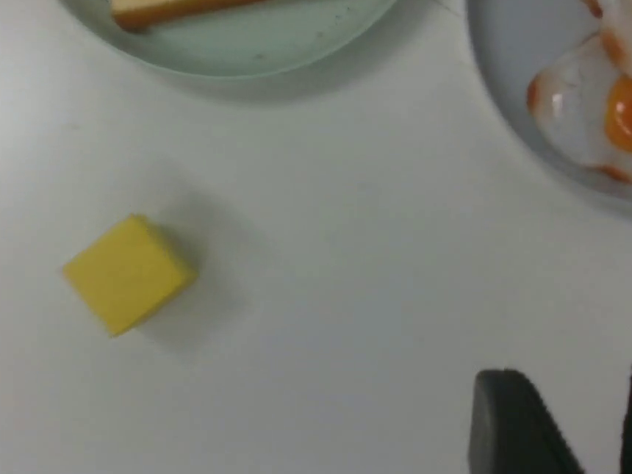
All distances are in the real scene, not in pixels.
A straight line from point column 583, row 317 to point column 401, row 298 would be 9cm long.
The distance between the camera and point column 14, row 45 comes out to 31cm.
The distance between the camera and point column 145, row 233 comes out to 27cm.
From where the picture was taken, point column 583, row 317 is about 31cm away.
